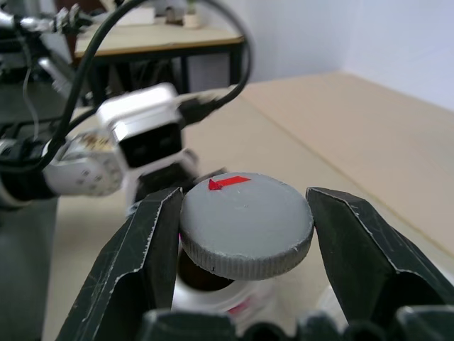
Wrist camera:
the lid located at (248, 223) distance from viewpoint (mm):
94
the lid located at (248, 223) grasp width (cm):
4.4
